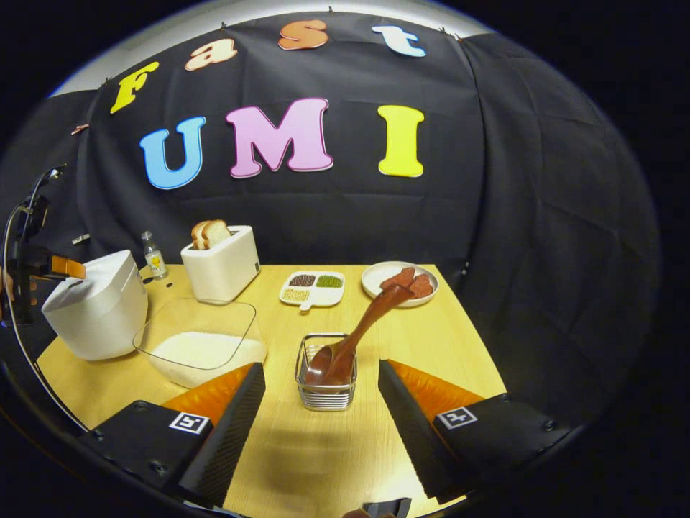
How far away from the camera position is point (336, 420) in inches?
9.71

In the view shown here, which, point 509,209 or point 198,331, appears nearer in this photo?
point 198,331

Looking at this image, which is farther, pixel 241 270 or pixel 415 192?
pixel 415 192

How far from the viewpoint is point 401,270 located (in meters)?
0.651

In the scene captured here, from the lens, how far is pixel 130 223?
65.9 centimetres

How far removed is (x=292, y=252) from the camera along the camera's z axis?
810mm

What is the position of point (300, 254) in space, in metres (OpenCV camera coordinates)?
(-0.157, -0.019, 0.816)

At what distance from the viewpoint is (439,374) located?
320mm

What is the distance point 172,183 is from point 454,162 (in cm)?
104.4

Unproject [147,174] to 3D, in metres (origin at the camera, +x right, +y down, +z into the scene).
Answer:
(-0.759, -0.394, 0.597)

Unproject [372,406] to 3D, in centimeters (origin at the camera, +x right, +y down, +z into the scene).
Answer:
(4.8, 24.1, 26.9)

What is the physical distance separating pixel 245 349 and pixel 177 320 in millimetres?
222

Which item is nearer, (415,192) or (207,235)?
(207,235)

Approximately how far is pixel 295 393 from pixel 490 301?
31.48 inches

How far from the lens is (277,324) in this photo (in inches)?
17.86

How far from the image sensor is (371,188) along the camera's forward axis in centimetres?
73.5

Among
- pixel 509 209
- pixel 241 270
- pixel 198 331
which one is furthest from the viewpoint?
pixel 509 209

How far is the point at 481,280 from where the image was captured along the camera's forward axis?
813 mm

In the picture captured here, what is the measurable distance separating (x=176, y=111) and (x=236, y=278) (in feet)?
2.534

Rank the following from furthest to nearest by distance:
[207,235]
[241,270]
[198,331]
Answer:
[241,270], [207,235], [198,331]

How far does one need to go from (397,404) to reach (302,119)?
0.805 meters

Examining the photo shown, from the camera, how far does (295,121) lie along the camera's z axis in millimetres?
611

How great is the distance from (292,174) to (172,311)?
0.575 meters
